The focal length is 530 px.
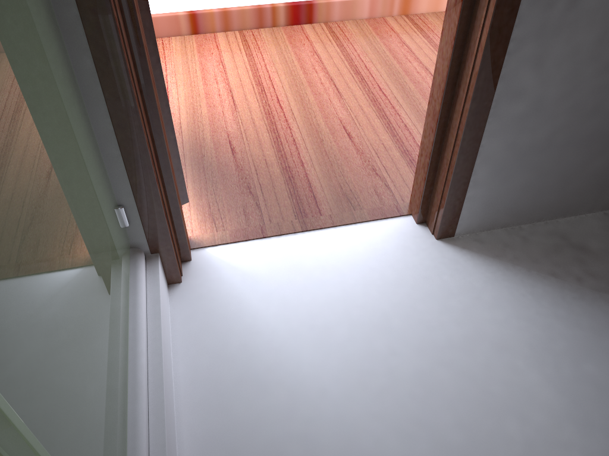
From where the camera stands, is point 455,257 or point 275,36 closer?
point 455,257

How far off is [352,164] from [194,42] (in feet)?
3.84

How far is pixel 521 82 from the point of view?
4.08ft

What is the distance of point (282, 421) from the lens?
117cm

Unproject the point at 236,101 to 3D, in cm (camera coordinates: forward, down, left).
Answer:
(213, -51, 27)

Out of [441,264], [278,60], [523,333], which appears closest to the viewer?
[523,333]

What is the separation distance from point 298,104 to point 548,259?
3.64ft

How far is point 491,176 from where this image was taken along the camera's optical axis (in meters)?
1.44

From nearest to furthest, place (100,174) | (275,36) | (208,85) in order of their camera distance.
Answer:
(100,174)
(208,85)
(275,36)

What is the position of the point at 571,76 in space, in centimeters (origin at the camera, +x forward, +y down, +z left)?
(126, -36, -64)

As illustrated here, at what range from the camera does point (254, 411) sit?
1.19 m

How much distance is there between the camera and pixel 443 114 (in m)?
1.35

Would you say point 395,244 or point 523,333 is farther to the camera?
point 395,244

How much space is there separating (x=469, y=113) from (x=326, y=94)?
98 centimetres

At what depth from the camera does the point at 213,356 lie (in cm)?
129

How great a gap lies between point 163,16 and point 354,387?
2.00 m

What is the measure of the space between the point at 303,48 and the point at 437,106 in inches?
50.3

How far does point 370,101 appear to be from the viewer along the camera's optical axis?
2.13 meters

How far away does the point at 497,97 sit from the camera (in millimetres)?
1259

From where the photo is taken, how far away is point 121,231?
3.96 ft

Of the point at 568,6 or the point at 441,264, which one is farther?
the point at 441,264

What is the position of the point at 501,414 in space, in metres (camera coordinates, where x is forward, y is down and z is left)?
(1.18, 0.42, -0.44)

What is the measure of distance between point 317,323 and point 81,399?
0.72 meters
